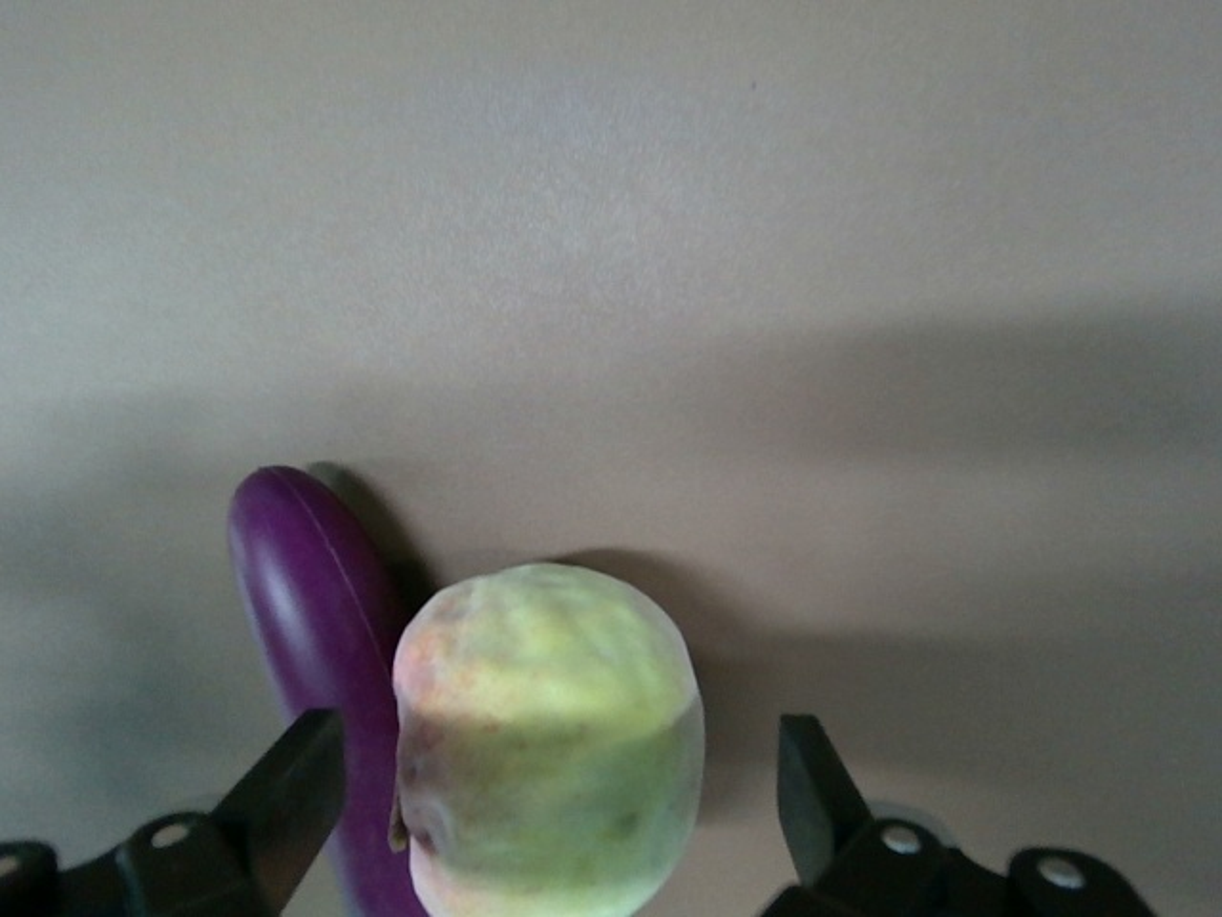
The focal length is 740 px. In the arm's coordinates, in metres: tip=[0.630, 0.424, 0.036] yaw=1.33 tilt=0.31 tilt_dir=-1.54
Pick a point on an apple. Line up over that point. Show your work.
Apple: at (548, 753)
Where the gripper would land: (567, 730)
Error right in the picture: about 0.007 m (measured in the arm's xy plane; from this camera angle, the point appears left of the landing spot)
Error up in the picture: about 0.013 m (measured in the arm's xy plane; from this camera angle, the point appears below the landing spot)
Picture right, in the arm's axes = (cos(yaw), sin(yaw)) = (cos(1.33), sin(1.33)) = (0.238, 0.971)
Picture up, in the arm's axes = (-sin(yaw), cos(yaw)) = (-0.971, 0.238)
Move = error right * picture right + error up * picture up = 0.007 * (0.238, 0.971) + 0.013 * (-0.971, 0.238) = (-0.011, 0.010) m
Goal = tip + move = (0.630, 0.424) + (-0.011, 0.010) = (0.619, 0.434) m
Length of the move = sqrt((-0.011)^2 + 0.010^2) = 0.015 m
Lined up before moving (within 0.02 m)? 0.015 < 0.02, so yes
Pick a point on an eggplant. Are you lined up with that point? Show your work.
Eggplant: at (329, 612)
Where the gripper would land: (567, 730)
Error right in the picture: about -0.064 m
Error up in the picture: about 0.019 m
Picture right, in the arm's axes = (cos(yaw), sin(yaw)) = (cos(1.33), sin(1.33)) = (0.238, 0.971)
Picture up, in the arm's axes = (-sin(yaw), cos(yaw)) = (-0.971, 0.238)
Move = error right * picture right + error up * picture up = -0.064 * (0.238, 0.971) + 0.019 * (-0.971, 0.238) = (-0.034, -0.058) m
Goal = tip + move = (0.630, 0.424) + (-0.034, -0.058) = (0.596, 0.366) m
Length of the move = sqrt((-0.034)^2 + (-0.058)^2) = 0.067 m
Lined up (within 0.02 m)? 0.067 >= 0.02, so no
